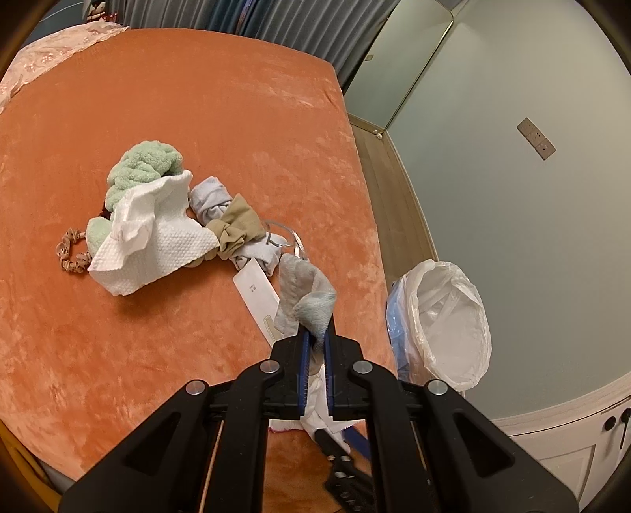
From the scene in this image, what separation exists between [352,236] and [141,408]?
0.394 meters

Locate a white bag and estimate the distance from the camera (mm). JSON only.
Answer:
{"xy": [446, 316], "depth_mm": 494}

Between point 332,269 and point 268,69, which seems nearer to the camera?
point 332,269

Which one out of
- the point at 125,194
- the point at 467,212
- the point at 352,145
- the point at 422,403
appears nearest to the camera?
the point at 422,403

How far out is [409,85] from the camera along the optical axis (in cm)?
158.4

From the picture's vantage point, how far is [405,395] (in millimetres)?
70

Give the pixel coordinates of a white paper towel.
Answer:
(154, 241)

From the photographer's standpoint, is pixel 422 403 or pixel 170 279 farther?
pixel 170 279

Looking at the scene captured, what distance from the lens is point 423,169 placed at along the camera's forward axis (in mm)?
1456

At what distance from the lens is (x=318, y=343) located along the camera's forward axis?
0.110 meters

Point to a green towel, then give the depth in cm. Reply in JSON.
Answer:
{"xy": [146, 166], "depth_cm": 22.1}

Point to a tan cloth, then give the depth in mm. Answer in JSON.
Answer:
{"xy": [237, 229], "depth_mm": 264}

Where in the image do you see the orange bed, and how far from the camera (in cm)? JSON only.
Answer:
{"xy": [197, 118], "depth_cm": 41.0}

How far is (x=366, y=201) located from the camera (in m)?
0.501

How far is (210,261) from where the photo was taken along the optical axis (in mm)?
285

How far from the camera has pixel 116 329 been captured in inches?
7.54

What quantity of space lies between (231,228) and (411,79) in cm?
214.7

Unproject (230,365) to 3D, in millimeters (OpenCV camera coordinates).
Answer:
(-93, 119, 234)

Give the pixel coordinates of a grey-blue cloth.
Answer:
(304, 292)

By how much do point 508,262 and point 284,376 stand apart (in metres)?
1.156

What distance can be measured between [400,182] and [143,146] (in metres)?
1.665

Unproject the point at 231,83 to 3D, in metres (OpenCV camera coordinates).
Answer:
(-0.244, -0.496, 0.537)

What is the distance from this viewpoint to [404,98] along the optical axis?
1692mm
